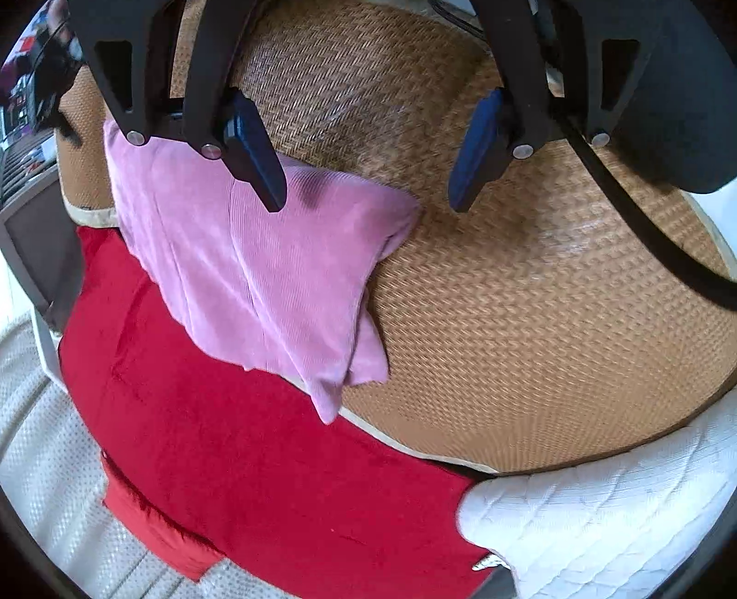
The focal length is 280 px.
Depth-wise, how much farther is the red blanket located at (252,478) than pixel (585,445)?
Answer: 21.3 centimeters
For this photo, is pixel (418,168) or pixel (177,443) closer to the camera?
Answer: Pixel (418,168)
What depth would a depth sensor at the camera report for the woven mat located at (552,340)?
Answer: 18.2 centimeters
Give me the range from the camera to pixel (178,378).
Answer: 47.5 centimeters
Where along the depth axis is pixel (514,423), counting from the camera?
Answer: 26.0 centimeters
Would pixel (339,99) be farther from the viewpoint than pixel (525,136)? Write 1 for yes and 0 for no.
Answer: 1
